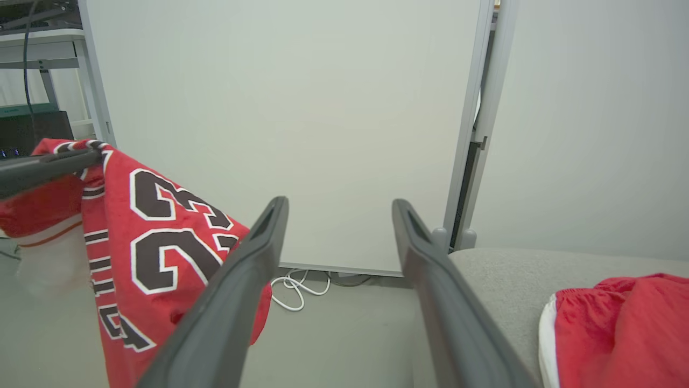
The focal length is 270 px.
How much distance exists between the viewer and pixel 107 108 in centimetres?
72.6

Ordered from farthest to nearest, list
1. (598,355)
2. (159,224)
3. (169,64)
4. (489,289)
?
(169,64)
(489,289)
(598,355)
(159,224)

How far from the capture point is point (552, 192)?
674 mm

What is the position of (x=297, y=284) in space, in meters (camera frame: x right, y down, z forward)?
(-0.144, 0.303, 0.865)

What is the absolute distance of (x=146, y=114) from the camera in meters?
0.720

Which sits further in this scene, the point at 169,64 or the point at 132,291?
the point at 169,64

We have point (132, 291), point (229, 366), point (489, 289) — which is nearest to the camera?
point (229, 366)

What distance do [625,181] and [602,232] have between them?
0.495 feet

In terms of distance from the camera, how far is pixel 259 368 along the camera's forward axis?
60.8 centimetres

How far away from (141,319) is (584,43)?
84.6 cm

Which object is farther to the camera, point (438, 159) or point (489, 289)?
point (438, 159)

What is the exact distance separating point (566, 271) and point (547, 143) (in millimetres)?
382

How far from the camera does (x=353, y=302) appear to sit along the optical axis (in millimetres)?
810

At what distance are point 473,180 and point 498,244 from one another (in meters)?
0.219

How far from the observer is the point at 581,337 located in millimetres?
242

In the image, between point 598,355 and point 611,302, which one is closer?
point 598,355

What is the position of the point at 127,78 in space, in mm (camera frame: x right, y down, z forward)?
(-574, -305, 688)

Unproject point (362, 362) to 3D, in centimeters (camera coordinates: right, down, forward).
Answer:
(5.1, 41.0, 62.7)

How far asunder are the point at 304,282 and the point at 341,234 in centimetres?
22.9

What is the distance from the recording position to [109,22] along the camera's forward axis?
2.097 ft

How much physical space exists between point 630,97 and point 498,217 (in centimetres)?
40.4

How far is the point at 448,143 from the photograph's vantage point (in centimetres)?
66.2

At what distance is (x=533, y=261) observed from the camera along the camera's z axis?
1.354 feet
